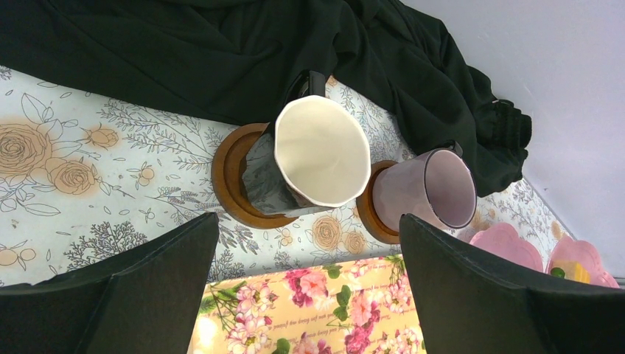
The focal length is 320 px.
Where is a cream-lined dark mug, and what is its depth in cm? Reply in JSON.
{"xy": [306, 173], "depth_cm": 31.1}
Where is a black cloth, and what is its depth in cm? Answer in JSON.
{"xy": [198, 58], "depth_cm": 29.0}
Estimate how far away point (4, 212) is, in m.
0.220
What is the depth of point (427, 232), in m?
0.116
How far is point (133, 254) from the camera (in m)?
0.093
